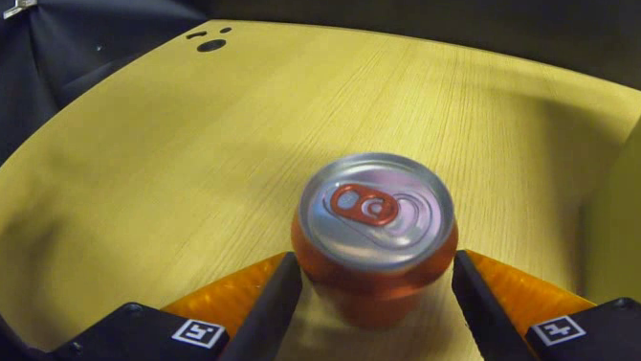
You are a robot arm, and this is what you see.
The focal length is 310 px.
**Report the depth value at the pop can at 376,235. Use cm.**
9.4 cm

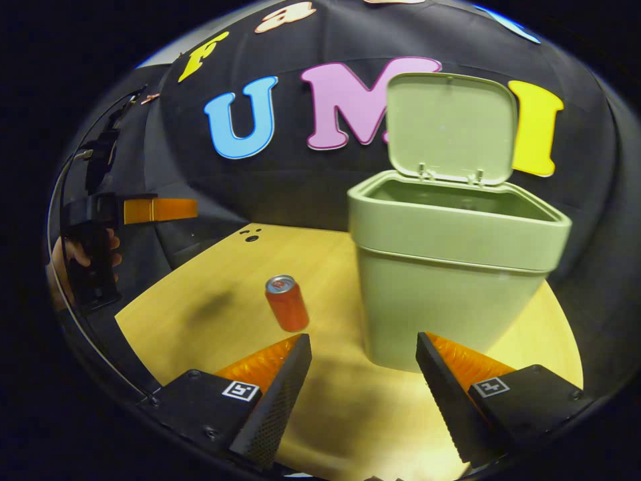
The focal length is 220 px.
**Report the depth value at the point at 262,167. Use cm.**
66.4 cm

